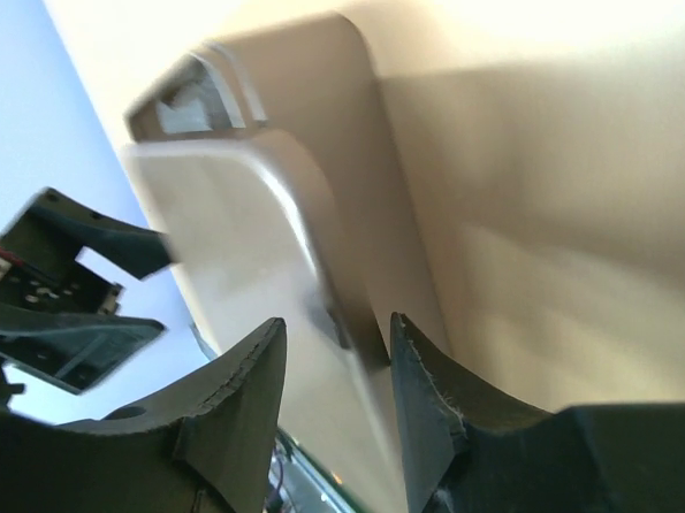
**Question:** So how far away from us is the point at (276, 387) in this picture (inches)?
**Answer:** 4.9

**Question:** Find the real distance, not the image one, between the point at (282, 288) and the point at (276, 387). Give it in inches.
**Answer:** 1.6

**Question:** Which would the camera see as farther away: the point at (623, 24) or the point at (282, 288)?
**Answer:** point at (282, 288)

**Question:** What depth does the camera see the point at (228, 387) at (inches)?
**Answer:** 3.4

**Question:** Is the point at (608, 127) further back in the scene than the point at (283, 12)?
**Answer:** no

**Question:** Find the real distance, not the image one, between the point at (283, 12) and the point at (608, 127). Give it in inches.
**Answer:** 6.0

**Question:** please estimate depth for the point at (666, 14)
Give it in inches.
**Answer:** 3.7

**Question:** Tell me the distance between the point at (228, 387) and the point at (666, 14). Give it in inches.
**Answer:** 4.6

